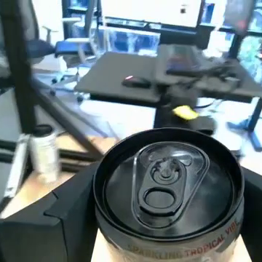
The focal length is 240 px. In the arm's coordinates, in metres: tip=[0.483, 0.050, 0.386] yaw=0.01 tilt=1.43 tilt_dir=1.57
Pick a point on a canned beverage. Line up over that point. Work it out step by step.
Canned beverage: pixel (166, 190)
Where the gripper would land: (170, 170)
Error right in the picture ≈ -0.005 m
Error up in the picture ≈ -0.022 m
Picture right, in the arm's axes = (cos(yaw), sin(yaw)) = (cos(0.01), sin(0.01)) = (1.000, 0.010)
Picture up, in the arm's axes = (-sin(yaw), cos(yaw)) = (-0.010, 1.000)
Move = error right · picture right + error up · picture up = -0.005 · (1.000, 0.010) + (-0.022) · (-0.010, 1.000) = (-0.005, -0.022) m
Goal = tip + move = (0.483, 0.050) + (-0.005, -0.022) = (0.478, 0.028) m
Length of the move = √((-0.005)² + (-0.022)²) = 0.023 m
Lined up before moving (within 0.02 m)? 0.023 ≥ 0.02, so no
